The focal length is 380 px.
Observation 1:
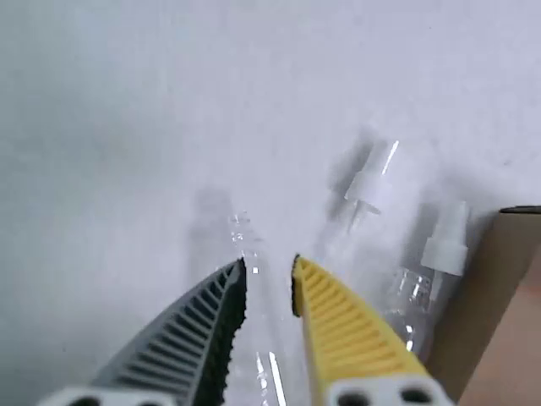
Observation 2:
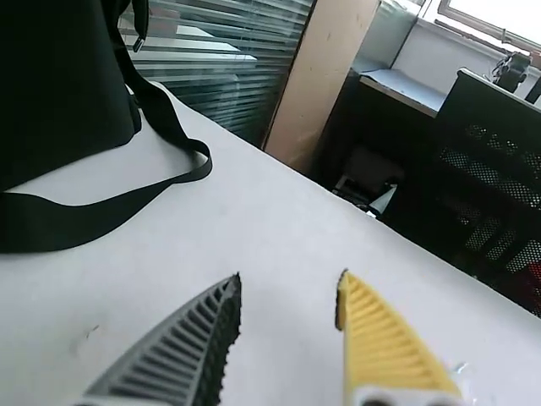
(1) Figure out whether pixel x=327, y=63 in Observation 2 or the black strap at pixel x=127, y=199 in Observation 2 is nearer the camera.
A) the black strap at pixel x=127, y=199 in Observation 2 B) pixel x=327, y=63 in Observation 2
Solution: A)
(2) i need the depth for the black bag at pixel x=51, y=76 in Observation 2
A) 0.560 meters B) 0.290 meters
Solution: B)
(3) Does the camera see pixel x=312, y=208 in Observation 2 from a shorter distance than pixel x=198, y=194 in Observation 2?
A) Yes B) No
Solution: B)
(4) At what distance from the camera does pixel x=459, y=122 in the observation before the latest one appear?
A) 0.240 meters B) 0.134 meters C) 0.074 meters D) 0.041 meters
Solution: A)
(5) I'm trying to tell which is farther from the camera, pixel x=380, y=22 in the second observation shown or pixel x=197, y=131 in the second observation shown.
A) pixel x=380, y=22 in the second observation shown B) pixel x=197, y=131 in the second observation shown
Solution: A)
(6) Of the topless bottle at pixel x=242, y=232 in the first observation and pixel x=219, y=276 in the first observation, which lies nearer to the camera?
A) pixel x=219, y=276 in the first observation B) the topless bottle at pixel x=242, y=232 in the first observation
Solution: A)
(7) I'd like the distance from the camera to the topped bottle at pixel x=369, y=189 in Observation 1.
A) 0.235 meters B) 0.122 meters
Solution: A)
